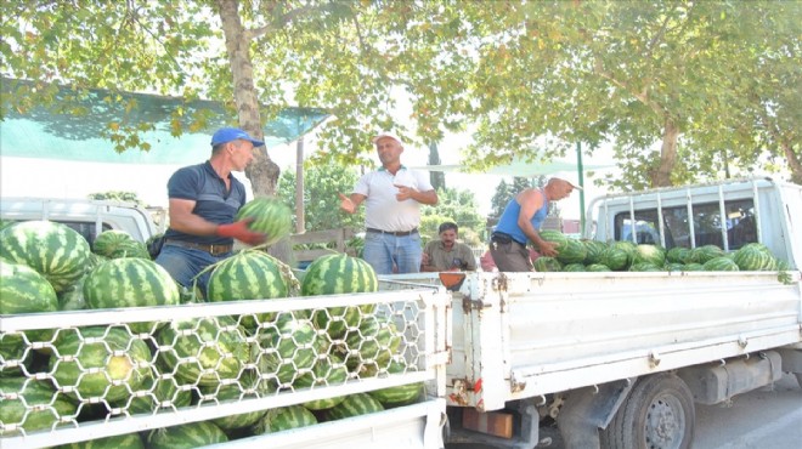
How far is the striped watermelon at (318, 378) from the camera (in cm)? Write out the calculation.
Endpoints: (295, 387), (344, 364)
True size ≈ 21.3 cm
Apparent size = √((344 - 295)² + (387 - 364)²) = 54 px
Focal length ≈ 640 px
Depth = focal length · true size / apparent size = 640 · 21.3 / 54 = 252.4 cm
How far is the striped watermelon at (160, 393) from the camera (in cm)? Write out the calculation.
Endpoints: (119, 404), (191, 393)
True size ≈ 24.8 cm
Apparent size = √((191 - 119)² + (404 - 393)²) = 73 px
Depth = focal length · true size / apparent size = 640 · 24.8 / 73 = 217.4 cm
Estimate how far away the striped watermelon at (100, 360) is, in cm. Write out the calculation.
Endpoints: (49, 364), (152, 364)
True size ≈ 32.9 cm
Apparent size = 152 - 49 = 103 px
Depth = focal length · true size / apparent size = 640 · 32.9 / 103 = 204.4 cm
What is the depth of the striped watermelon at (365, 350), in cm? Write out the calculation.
Endpoints: (346, 366), (395, 325)
True size ≈ 26.3 cm
Apparent size = √((395 - 346)² + (366 - 325)²) = 64 px
Depth = focal length · true size / apparent size = 640 · 26.3 / 64 = 263.0 cm
